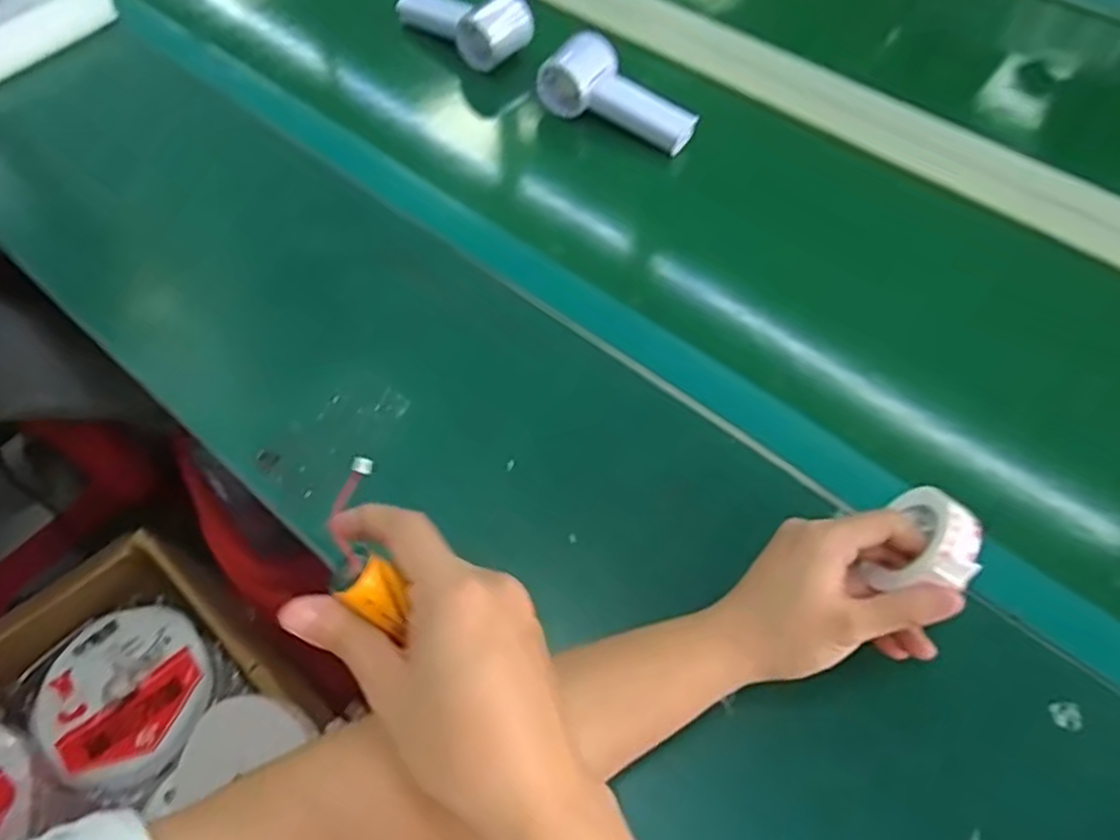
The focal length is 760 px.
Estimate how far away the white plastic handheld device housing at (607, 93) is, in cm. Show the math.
Edges: (553, 53), (675, 156)
True span ≈ 15.0 cm
Apparent span = √((675 - 553)² + (156 - 53)²) = 160 px
Depth = focal length × true span / apparent span = 760 × 15.0 / 160 = 71.2 cm
